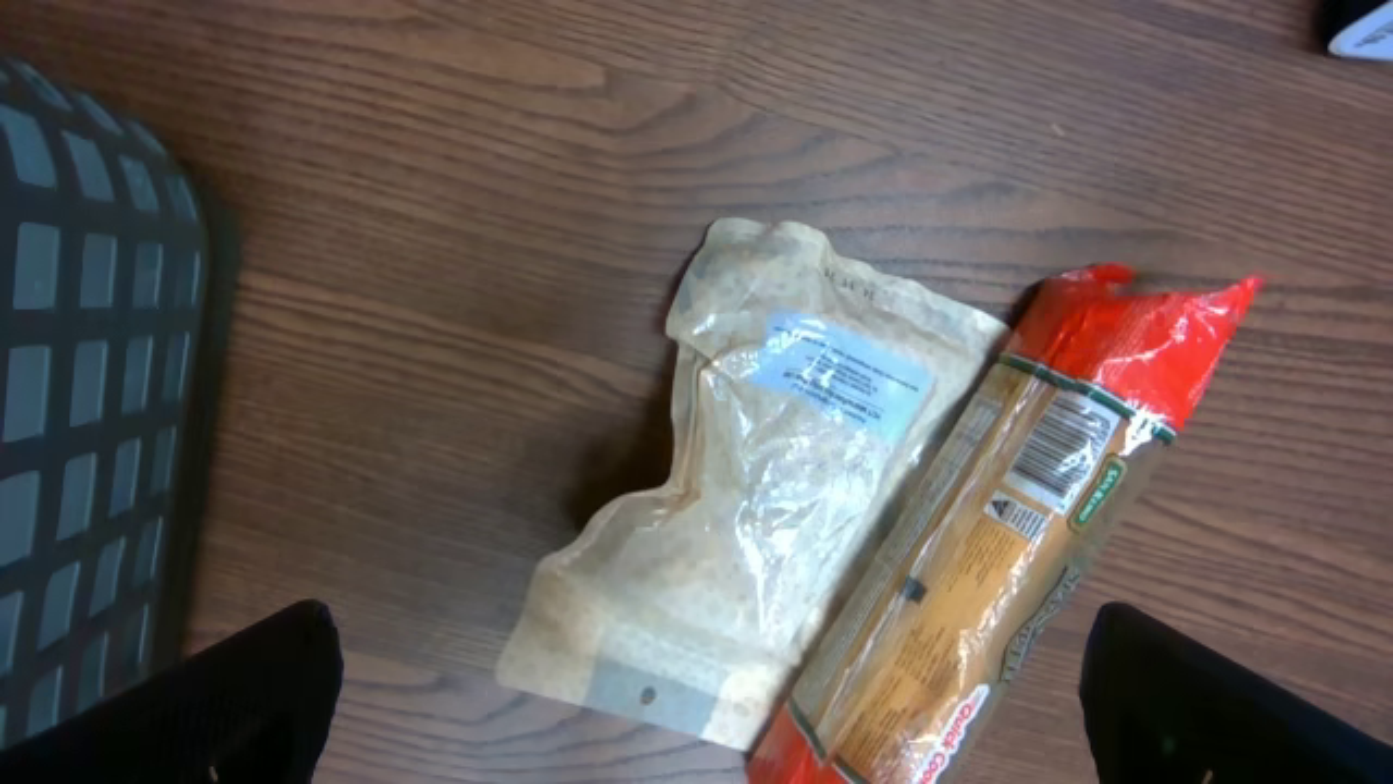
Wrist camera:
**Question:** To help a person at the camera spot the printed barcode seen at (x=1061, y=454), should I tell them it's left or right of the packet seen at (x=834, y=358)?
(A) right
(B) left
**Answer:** (A) right

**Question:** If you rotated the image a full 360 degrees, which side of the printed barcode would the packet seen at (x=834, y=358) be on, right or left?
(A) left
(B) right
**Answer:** (A) left

